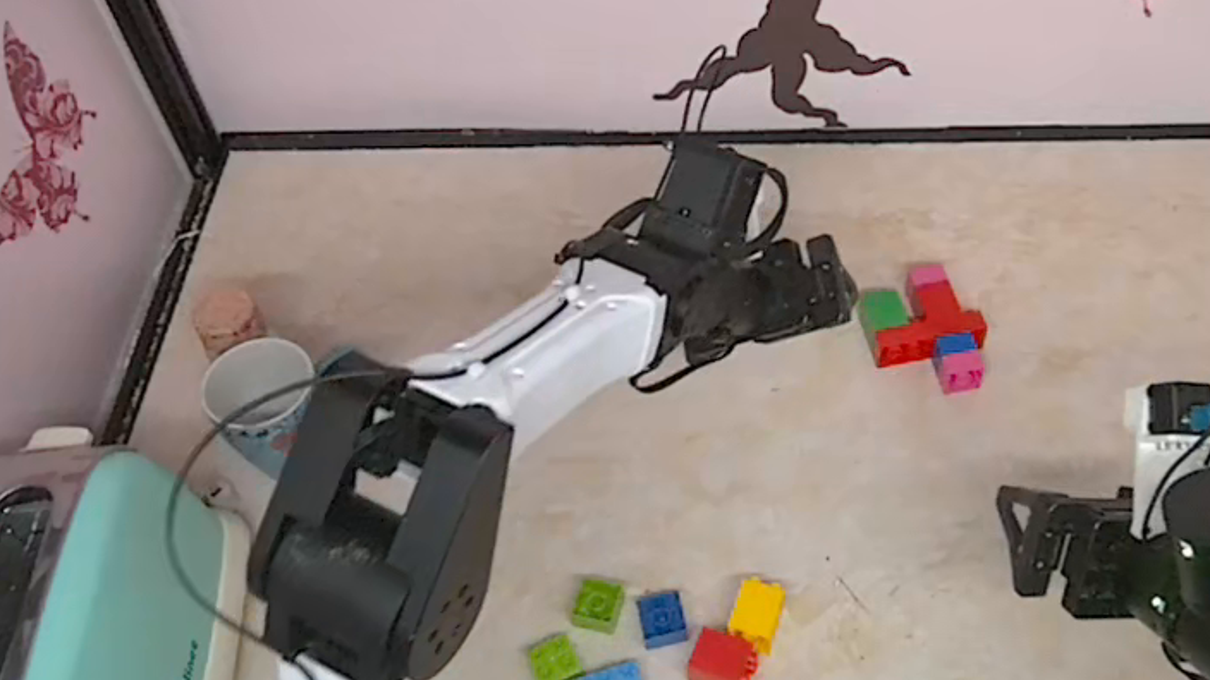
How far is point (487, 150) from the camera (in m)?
1.246
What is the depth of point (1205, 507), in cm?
63.0
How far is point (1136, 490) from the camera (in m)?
0.827
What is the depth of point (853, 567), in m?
0.950
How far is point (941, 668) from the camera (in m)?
0.905
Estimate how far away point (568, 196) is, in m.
1.193
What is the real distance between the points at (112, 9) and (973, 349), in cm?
80.8
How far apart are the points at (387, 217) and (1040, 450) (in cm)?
63.3
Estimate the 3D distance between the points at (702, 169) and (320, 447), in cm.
31.9
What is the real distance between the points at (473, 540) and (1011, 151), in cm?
80.4
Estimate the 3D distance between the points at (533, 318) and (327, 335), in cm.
52.0
